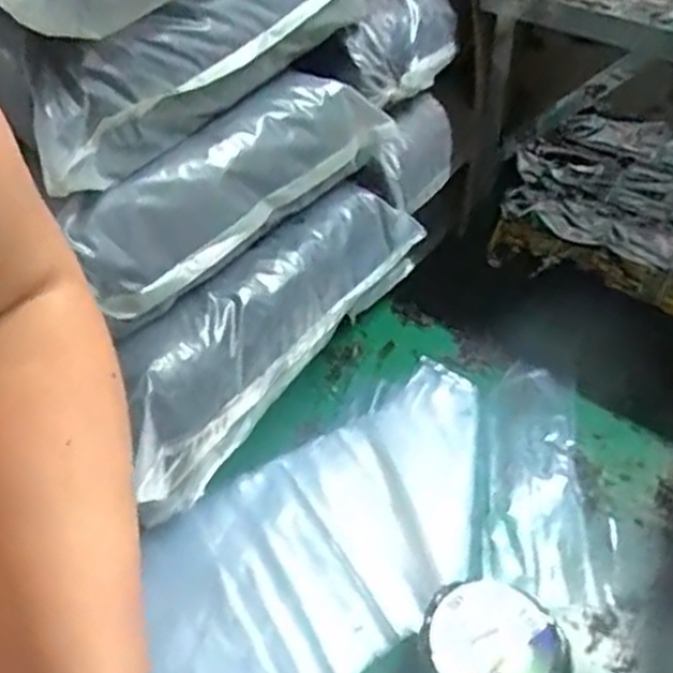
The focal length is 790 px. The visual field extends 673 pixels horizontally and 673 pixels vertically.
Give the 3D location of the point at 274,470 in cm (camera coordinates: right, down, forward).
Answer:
(-9.9, 21.2, 129.0)

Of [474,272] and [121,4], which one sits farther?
[474,272]

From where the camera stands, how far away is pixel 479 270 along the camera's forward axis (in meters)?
1.692

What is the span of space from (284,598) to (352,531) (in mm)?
141

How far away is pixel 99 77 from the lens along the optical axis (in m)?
0.848

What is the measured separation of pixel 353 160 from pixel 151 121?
347 mm

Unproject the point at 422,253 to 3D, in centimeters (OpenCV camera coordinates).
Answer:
(19.0, -18.5, 172.9)

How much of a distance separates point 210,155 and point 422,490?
61.0 centimetres

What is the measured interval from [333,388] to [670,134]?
72.8 centimetres

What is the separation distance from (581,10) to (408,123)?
0.323 m

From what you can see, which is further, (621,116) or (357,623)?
(621,116)

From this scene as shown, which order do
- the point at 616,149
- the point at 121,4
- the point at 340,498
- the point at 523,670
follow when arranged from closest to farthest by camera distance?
the point at 121,4 → the point at 523,670 → the point at 340,498 → the point at 616,149

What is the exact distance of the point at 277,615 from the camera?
1.137m

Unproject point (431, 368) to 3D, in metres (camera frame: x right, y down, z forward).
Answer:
(0.167, 0.053, 1.412)

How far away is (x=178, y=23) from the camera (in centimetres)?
90.9

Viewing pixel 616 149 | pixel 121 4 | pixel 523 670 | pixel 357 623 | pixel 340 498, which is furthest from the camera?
pixel 616 149

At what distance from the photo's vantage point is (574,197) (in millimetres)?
1484

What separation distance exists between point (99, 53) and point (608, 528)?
0.965 m

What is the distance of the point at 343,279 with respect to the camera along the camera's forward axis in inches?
47.38

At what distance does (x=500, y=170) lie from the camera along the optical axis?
1.522 m

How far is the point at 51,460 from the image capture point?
0.984 ft

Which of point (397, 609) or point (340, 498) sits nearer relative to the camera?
point (397, 609)

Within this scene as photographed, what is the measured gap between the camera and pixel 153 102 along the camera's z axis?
91.1 centimetres
